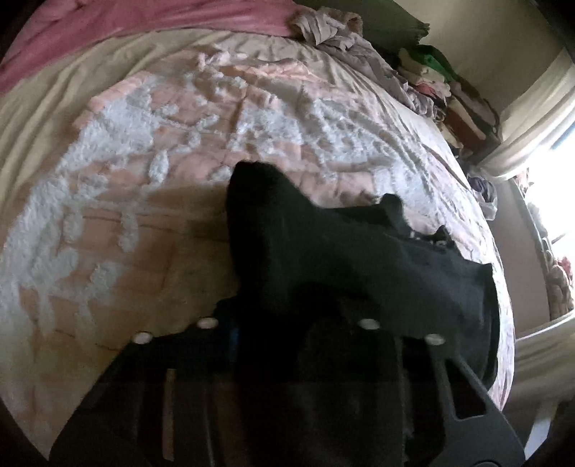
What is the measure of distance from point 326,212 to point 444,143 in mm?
898

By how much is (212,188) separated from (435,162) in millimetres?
554

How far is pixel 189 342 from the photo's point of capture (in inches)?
2.64

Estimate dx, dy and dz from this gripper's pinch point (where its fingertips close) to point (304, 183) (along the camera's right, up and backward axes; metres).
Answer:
(0.014, 0.071, -0.041)

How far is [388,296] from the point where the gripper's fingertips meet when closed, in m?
0.07

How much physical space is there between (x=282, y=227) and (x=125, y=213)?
0.310 ft

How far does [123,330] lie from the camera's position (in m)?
0.08

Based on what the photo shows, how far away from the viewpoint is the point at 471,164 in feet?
3.94

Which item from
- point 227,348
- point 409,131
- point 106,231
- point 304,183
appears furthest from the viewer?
point 409,131

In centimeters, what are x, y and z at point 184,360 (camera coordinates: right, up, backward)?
(-3.4, -4.4, -5.9)

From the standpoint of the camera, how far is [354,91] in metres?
0.42

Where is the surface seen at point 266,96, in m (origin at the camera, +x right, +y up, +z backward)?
(-0.024, 0.155, -0.226)

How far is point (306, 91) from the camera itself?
0.25m

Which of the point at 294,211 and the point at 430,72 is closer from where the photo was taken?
the point at 294,211

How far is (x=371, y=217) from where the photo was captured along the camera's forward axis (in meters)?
0.18

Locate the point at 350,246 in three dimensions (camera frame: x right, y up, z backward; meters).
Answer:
(0.043, -0.012, -0.143)

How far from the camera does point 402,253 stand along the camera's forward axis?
0.549 ft

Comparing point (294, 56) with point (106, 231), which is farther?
point (294, 56)

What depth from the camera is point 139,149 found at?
13.4 cm

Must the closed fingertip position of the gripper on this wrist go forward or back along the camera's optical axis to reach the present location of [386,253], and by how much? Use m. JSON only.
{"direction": "forward", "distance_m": 0.025}

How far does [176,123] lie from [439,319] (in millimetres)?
288

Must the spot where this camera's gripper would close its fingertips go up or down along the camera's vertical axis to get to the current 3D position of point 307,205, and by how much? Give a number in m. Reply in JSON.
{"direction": "up", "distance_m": 0.049}

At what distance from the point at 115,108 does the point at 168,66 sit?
123mm

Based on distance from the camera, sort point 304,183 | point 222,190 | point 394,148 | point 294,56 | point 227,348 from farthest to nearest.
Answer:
point 294,56
point 394,148
point 304,183
point 222,190
point 227,348

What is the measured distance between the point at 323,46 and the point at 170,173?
0.76m

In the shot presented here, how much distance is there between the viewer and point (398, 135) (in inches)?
15.24

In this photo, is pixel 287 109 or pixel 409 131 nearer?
pixel 287 109
